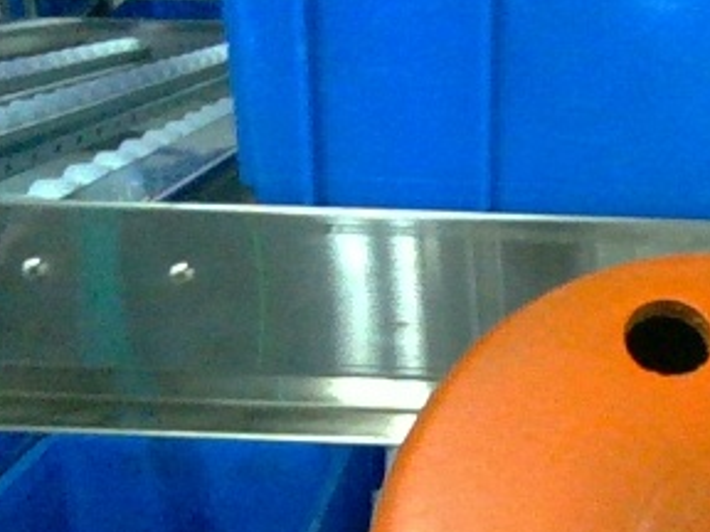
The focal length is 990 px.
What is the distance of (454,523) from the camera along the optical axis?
7.6 centimetres

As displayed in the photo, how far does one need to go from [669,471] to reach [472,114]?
297 mm

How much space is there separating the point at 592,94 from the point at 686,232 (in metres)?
0.060

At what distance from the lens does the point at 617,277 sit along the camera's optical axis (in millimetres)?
82

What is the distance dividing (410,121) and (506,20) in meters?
0.050

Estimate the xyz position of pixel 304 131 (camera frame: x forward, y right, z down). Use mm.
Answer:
(373, -17, -48)

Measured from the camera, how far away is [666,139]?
1.151ft

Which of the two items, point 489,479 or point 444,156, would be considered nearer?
point 489,479

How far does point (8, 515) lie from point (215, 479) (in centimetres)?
19.7

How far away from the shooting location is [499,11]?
1.143 ft

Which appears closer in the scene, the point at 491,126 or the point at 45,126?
the point at 491,126

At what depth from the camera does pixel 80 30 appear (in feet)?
4.354

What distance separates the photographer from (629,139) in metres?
0.354

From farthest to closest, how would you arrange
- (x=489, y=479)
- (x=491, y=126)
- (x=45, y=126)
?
(x=45, y=126) > (x=491, y=126) > (x=489, y=479)

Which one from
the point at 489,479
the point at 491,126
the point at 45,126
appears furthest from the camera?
the point at 45,126

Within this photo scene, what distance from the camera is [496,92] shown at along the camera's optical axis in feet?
1.175

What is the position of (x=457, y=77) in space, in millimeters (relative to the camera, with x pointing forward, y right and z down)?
(359, 37, -67)

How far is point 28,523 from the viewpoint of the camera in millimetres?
1011

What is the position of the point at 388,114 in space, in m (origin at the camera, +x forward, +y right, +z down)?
(0.369, 0.013, -0.055)

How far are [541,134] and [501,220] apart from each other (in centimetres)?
3.7

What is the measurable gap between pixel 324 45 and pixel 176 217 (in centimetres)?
8.1

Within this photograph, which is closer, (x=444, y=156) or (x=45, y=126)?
(x=444, y=156)

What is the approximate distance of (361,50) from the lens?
364 millimetres
